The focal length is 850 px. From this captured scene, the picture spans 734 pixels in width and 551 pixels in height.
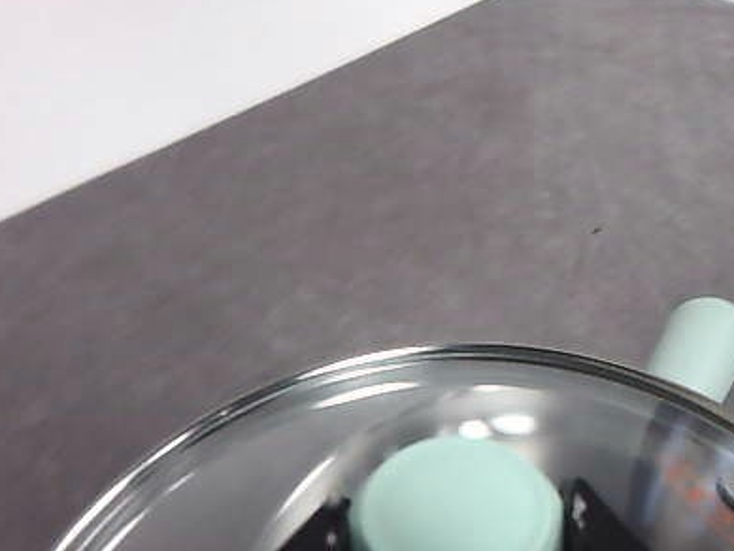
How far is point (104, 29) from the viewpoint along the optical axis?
584mm

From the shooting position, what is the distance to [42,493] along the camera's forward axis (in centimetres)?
42.1

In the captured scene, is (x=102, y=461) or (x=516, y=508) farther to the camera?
(x=102, y=461)

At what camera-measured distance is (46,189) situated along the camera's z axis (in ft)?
1.990

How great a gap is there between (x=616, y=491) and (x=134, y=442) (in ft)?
1.058

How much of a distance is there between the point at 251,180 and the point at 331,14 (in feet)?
0.590

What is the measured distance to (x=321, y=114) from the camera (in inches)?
26.57

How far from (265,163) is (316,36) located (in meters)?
0.140

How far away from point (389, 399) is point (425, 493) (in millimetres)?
73

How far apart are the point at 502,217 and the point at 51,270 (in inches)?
11.12

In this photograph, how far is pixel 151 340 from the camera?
495 millimetres

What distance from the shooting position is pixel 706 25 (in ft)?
2.488

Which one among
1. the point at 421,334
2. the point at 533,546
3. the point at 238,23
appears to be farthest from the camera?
the point at 238,23

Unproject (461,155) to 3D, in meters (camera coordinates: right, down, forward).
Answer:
(0.068, -0.087, 0.622)

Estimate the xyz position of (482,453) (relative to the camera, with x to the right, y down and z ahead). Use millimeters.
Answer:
(16, 25, 119)

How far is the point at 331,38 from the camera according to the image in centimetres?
71.8

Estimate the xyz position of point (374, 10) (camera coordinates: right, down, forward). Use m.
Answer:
(0.007, -0.223, 0.737)

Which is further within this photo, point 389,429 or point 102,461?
point 102,461

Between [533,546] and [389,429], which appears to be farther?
[389,429]

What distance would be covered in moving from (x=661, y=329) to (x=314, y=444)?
0.345 meters

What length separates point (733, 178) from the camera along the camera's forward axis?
22.92 inches

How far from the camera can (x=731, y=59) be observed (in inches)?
27.86

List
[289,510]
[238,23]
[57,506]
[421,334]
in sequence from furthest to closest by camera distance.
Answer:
[238,23] > [421,334] > [57,506] > [289,510]
